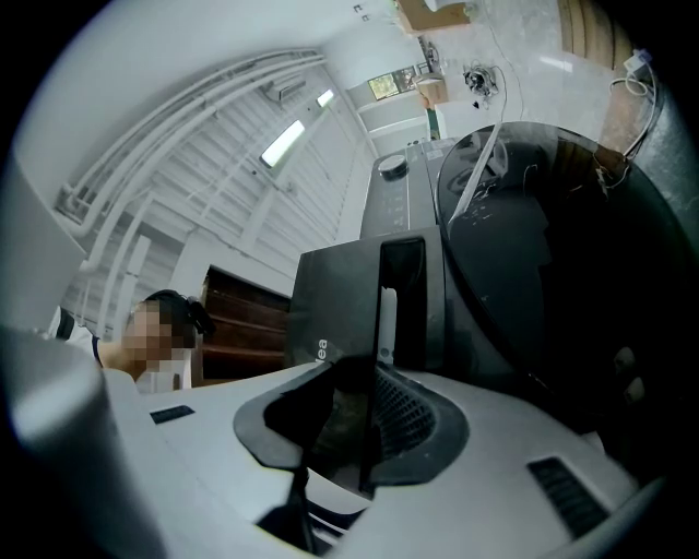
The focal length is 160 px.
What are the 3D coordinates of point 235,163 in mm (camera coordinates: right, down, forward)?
(-1475, -1456, 1556)

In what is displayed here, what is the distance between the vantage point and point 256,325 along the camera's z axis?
1529mm

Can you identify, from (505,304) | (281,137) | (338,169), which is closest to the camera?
(505,304)

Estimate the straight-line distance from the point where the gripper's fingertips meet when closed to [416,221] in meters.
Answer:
0.222

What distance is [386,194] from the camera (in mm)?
304

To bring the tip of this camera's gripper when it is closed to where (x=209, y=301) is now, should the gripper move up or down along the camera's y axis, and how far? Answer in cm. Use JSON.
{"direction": "down", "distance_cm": 15.4}

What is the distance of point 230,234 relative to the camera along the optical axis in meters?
1.603

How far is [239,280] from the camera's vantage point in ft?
5.184

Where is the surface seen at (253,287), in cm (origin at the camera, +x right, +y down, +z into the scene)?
(-117.4, 10.4, 178.7)

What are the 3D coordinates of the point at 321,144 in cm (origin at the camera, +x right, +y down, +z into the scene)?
(-69.6, -300.2, 305.2)

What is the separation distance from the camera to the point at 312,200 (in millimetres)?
2846

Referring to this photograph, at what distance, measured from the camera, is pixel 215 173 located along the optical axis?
1362mm

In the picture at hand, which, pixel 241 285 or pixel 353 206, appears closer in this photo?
pixel 241 285

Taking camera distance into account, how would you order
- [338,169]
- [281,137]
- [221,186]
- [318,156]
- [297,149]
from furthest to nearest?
[338,169] → [318,156] → [297,149] → [281,137] → [221,186]

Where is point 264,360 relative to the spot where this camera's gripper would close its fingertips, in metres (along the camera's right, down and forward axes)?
(-0.837, 0.735, 1.273)

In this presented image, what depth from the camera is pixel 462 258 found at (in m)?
0.155

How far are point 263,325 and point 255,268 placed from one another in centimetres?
66.0

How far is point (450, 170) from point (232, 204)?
2.216 meters

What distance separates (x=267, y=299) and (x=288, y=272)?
44.8 cm

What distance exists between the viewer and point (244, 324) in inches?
54.86

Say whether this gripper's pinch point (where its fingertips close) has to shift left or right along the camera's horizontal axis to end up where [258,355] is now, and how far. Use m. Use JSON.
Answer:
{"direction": "left", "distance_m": 0.866}

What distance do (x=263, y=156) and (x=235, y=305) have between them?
5.603 ft

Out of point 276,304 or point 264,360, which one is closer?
point 264,360

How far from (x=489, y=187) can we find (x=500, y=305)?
0.515ft

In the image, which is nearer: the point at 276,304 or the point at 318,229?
the point at 276,304

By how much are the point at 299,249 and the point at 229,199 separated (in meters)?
1.242

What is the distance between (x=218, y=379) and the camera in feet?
3.196
